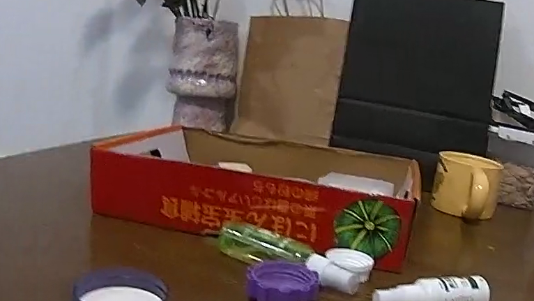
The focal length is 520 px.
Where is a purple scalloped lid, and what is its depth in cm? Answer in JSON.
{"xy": [282, 284], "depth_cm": 36.6}
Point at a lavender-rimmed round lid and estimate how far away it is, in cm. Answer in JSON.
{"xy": [122, 298], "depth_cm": 32.0}
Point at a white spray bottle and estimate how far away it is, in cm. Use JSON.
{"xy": [434, 297], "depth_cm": 37.5}
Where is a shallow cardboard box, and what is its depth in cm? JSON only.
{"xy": [249, 206], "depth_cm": 47.1}
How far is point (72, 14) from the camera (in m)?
1.11
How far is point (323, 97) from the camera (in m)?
0.89
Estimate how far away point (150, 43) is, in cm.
106.1
